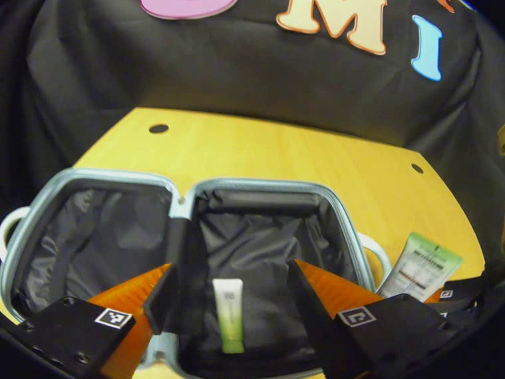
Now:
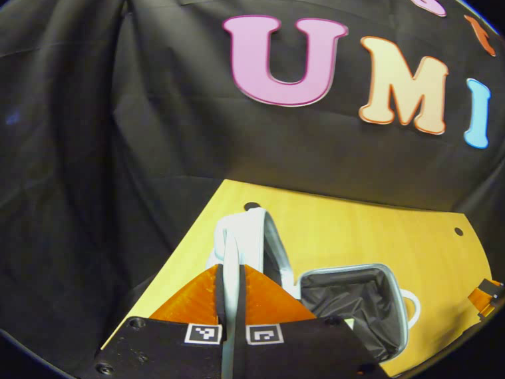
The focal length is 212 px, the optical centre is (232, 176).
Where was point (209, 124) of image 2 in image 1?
[115, 49]
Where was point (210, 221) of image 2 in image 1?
[109, 149]
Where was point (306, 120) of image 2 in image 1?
[217, 33]
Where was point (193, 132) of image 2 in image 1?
[99, 61]
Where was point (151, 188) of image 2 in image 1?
[65, 131]
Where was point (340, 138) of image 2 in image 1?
[256, 49]
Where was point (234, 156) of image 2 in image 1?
[144, 82]
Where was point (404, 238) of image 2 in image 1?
[353, 167]
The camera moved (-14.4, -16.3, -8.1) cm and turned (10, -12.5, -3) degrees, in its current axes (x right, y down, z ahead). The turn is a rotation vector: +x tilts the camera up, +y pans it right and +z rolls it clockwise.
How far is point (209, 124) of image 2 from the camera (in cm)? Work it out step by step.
Same point in image 1: (115, 49)
Lens distortion: too large to triangulate
Depth ~ 67.1 cm
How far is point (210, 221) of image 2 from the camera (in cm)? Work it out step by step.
Same point in image 1: (109, 149)
Lens distortion: too large to triangulate
Depth ~ 64.9 cm
